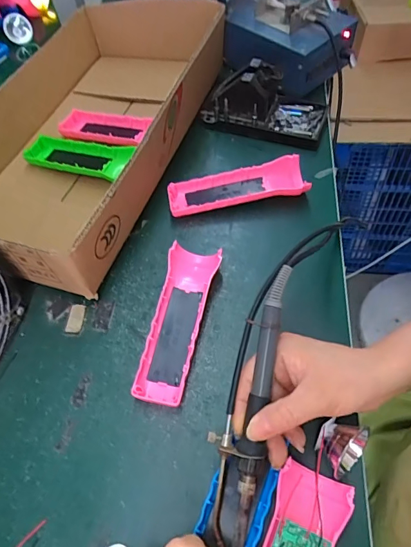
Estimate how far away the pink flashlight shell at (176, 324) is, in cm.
37.2
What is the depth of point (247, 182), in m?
0.440
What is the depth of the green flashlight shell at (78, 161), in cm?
48.5
